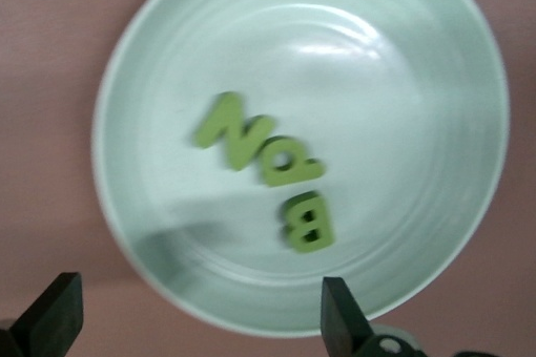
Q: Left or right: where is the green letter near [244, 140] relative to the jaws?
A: right
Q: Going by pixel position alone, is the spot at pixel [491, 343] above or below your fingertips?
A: below
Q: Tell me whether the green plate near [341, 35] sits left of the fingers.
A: no
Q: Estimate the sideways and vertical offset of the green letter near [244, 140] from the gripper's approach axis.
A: 1.8 cm right; 6.0 cm up
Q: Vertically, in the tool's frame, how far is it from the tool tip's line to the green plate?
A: 11.2 cm up
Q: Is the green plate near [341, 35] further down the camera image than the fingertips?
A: no
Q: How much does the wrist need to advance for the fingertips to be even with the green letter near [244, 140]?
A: 4.3 cm
